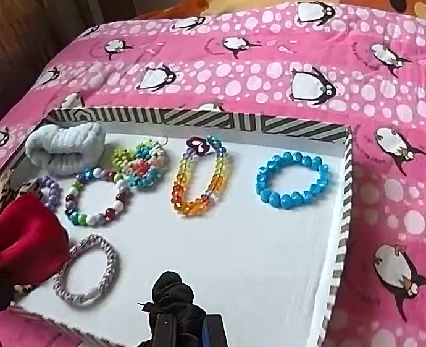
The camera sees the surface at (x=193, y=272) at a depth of 28 centimeters.
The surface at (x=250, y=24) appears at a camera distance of 50 centimeters.
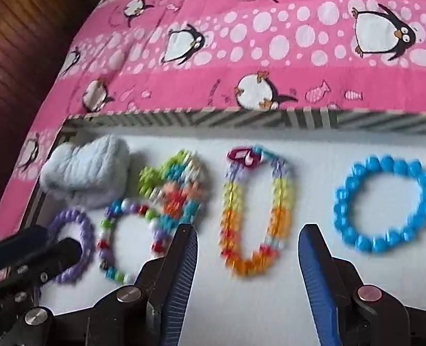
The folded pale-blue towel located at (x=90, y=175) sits 23 centimeters from the camera.
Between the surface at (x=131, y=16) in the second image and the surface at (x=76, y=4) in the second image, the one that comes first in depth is the surface at (x=131, y=16) in the second image.
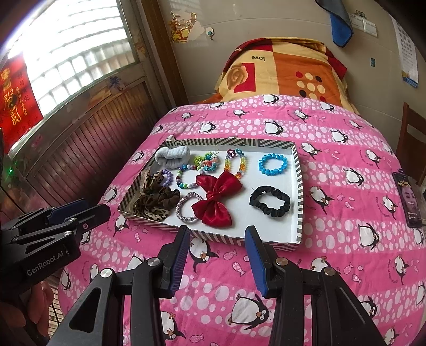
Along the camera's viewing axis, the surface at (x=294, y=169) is 30 centimeters out.
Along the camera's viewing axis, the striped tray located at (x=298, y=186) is 26 centimeters out.
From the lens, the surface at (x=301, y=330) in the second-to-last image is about 16 centimeters away.
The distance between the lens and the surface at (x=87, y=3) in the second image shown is 55 centimeters.
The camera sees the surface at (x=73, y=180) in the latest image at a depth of 38 centimeters.
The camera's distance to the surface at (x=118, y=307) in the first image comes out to 26 centimeters.
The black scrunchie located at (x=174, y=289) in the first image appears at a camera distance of 13 centimeters.
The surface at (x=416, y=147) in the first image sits 34 centimeters from the camera.
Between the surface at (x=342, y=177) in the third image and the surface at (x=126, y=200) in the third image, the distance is 46 centimeters.
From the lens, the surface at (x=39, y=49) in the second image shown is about 50 centimeters away.
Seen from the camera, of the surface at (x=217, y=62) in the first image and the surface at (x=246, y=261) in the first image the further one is the surface at (x=217, y=62) in the first image.
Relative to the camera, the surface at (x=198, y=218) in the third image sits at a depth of 28 centimeters.
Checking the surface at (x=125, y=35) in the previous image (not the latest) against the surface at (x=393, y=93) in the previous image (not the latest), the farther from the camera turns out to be the surface at (x=125, y=35) in the previous image (not the latest).
